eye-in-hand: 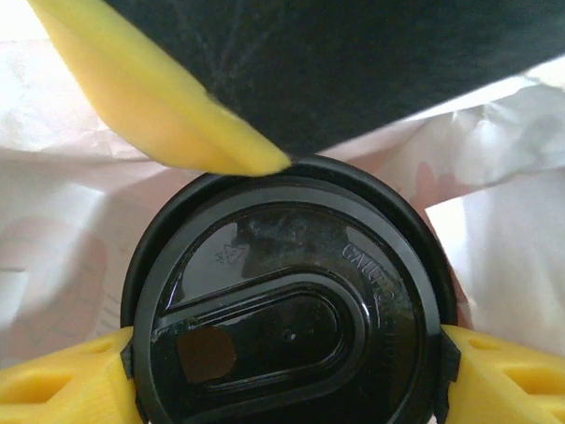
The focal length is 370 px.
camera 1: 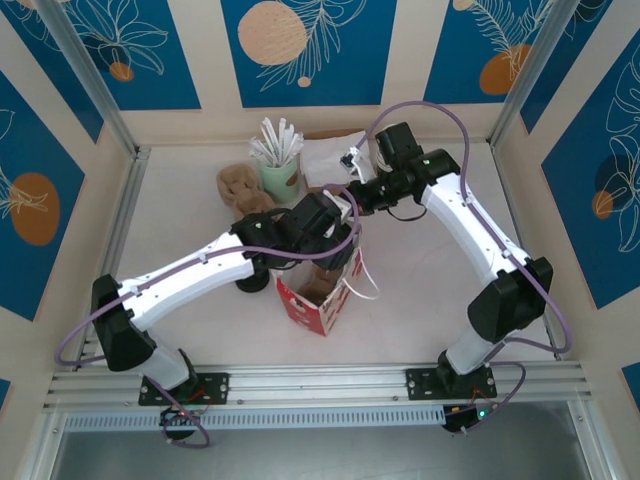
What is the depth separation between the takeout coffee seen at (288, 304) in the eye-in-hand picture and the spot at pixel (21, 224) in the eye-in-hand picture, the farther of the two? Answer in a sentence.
That's about 6.0 cm.
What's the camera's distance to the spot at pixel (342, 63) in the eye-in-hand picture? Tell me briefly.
Close to 3.7 cm.
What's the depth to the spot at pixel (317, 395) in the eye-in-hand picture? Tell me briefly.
Depth: 8.3 cm.
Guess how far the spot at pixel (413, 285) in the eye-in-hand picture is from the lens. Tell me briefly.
Around 8.4 cm.
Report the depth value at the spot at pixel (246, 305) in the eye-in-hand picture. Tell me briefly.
Maybe 8.4 cm.
